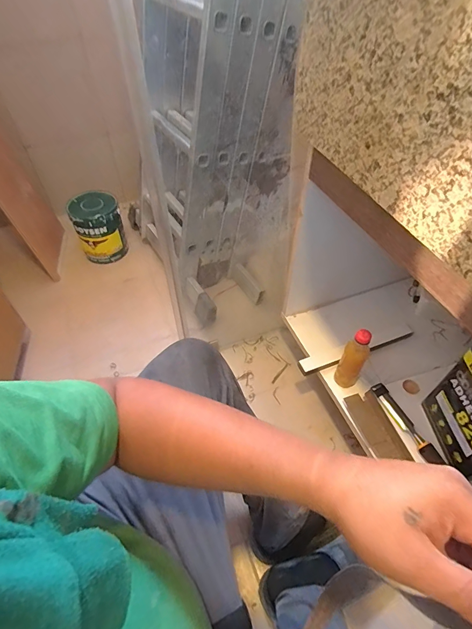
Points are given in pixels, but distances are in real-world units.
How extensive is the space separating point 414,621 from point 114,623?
2.418 ft

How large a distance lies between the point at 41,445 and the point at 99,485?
255mm

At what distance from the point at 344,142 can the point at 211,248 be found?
2.347ft

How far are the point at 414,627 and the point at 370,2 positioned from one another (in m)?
0.985

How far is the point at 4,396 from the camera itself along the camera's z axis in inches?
10.06

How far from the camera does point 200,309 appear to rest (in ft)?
3.715

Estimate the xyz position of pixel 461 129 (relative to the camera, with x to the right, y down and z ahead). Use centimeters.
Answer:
(21.5, -17.6, 33.9)

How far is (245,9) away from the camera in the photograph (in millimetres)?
744

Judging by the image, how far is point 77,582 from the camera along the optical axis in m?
0.179

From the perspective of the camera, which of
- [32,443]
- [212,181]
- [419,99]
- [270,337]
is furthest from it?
[270,337]

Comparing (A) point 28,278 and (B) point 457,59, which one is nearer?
(B) point 457,59

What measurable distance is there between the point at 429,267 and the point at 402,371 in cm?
50.6

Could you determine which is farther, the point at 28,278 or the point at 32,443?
the point at 28,278

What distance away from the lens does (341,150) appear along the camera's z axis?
0.516m

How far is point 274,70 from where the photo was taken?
87.2 cm

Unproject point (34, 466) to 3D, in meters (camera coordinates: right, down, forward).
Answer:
(-0.135, 0.101, 0.237)

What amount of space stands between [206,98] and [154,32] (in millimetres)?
369

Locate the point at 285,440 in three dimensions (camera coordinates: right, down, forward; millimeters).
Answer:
(40, 102, 287)

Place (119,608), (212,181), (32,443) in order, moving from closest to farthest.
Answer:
(119,608) < (32,443) < (212,181)

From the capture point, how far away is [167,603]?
12.22 inches

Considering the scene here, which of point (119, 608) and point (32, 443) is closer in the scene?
point (119, 608)

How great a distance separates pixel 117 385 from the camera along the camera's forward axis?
13.99 inches

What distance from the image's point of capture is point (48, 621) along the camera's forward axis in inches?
6.39
